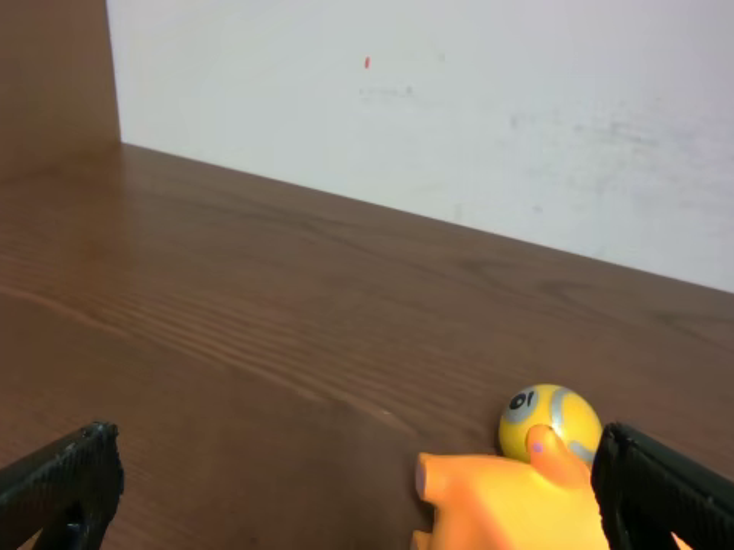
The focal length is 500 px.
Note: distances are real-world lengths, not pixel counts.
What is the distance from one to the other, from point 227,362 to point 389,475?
0.141 meters

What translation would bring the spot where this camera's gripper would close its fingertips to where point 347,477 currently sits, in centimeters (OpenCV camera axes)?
(-0.7, 8.4, 19.3)

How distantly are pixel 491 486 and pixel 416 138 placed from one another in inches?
17.49

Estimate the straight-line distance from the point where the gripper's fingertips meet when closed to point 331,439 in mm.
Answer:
227

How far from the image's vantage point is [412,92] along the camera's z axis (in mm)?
562

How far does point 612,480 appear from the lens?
3.70 inches

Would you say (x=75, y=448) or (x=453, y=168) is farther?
(x=453, y=168)

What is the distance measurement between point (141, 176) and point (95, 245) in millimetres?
180

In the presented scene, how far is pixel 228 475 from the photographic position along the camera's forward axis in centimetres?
27.7

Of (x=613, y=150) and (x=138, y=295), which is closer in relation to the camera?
(x=138, y=295)

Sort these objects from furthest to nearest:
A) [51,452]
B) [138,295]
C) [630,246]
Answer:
[630,246] > [138,295] > [51,452]

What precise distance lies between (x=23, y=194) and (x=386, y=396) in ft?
1.528

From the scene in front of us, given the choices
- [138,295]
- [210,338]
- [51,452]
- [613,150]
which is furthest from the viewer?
[613,150]

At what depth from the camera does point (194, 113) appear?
65.3 cm

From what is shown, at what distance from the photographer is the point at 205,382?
33.5cm

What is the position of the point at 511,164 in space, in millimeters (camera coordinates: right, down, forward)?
(163, -125, 566)

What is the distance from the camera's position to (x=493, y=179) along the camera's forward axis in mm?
580

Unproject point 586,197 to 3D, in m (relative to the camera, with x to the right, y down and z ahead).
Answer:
(0.244, -0.086, 0.559)

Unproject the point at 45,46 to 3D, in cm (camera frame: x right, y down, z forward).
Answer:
(-37.2, -26.4, 55.6)

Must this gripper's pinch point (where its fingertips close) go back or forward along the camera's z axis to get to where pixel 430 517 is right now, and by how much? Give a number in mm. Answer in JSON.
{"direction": "forward", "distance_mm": 181}

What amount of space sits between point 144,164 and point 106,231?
7.60 inches

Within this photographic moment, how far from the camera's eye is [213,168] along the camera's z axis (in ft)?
2.187

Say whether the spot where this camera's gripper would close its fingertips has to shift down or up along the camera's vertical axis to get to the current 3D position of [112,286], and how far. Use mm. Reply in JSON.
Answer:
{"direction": "up", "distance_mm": 24}

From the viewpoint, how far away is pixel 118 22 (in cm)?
62.4

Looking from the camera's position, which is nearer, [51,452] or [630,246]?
[51,452]

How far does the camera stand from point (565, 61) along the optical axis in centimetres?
50.6

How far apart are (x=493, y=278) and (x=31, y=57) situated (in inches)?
22.35
